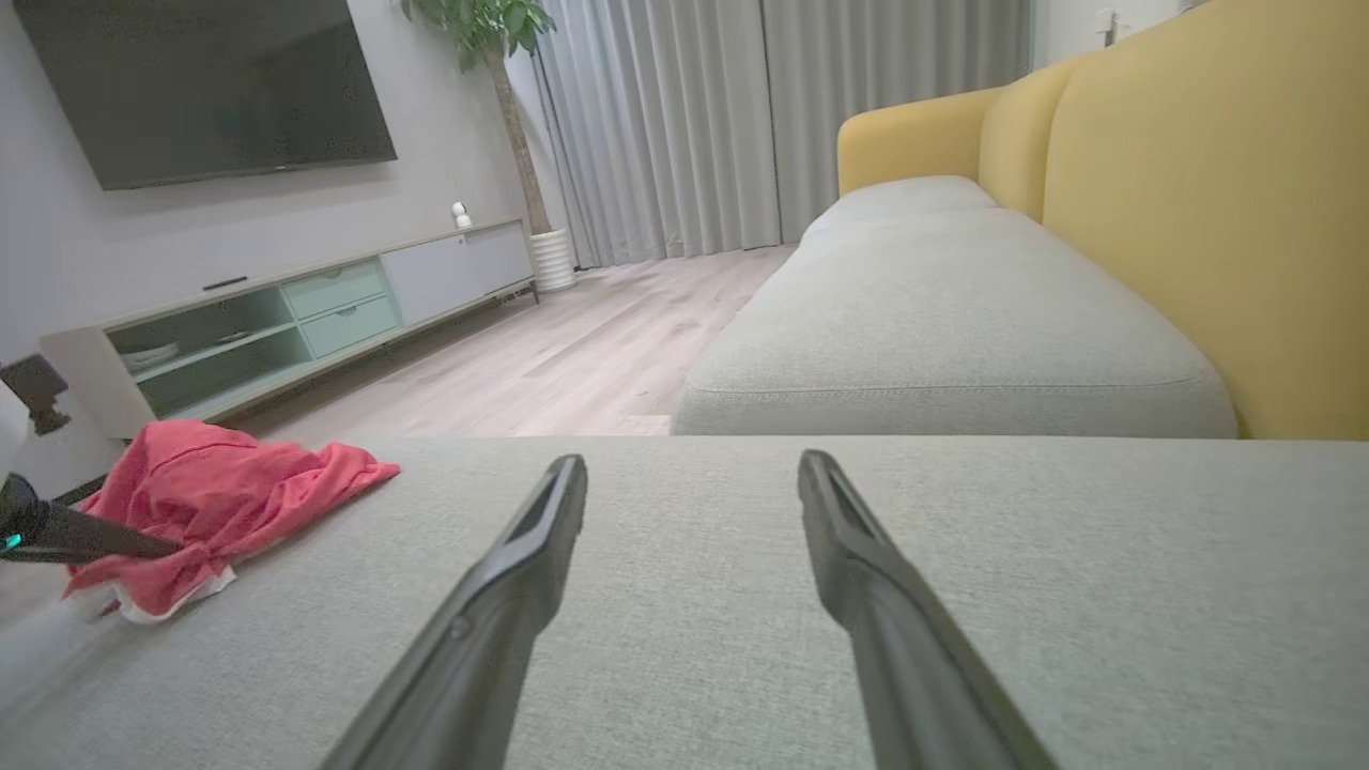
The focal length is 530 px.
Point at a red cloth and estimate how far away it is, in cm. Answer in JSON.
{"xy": [216, 490], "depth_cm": 34.4}
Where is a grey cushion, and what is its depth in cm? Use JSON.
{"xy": [1142, 565], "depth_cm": 22.1}
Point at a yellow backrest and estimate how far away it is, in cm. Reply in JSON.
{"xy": [1210, 135], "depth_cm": 53.8}
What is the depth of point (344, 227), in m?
2.488
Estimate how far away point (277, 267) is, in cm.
221.3
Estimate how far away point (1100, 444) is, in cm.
33.0
